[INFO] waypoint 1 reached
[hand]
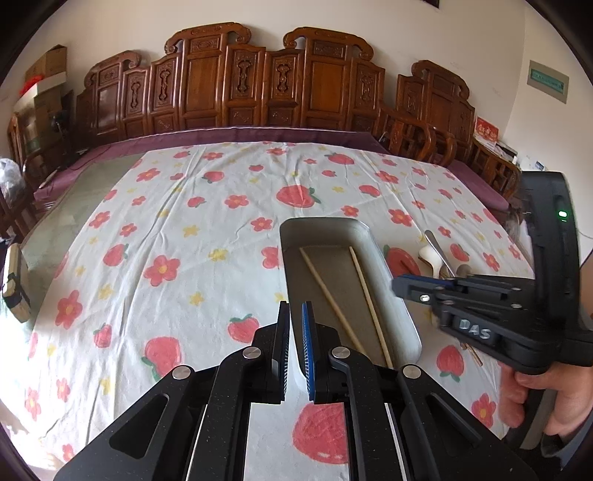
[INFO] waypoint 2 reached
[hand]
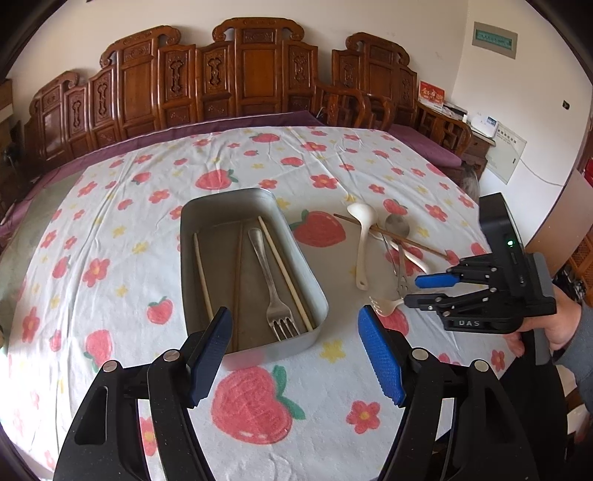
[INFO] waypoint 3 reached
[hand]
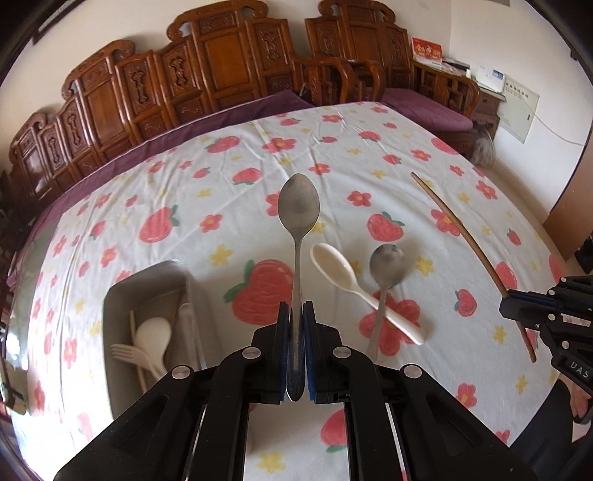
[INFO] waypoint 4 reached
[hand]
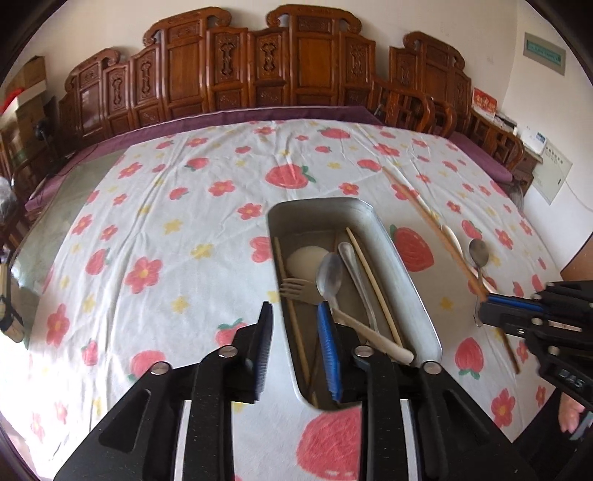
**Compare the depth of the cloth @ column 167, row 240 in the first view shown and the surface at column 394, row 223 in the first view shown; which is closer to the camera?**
the cloth @ column 167, row 240 in the first view shown

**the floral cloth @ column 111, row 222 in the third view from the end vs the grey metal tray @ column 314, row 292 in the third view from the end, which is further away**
the floral cloth

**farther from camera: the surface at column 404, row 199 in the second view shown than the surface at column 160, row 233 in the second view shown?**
yes

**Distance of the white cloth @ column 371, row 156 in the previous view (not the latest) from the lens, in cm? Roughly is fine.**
38 cm

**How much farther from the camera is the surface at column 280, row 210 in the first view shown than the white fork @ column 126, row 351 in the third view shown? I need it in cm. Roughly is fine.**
22 cm

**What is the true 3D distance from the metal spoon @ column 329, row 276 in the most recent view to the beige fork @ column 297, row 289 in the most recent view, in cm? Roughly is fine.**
3 cm

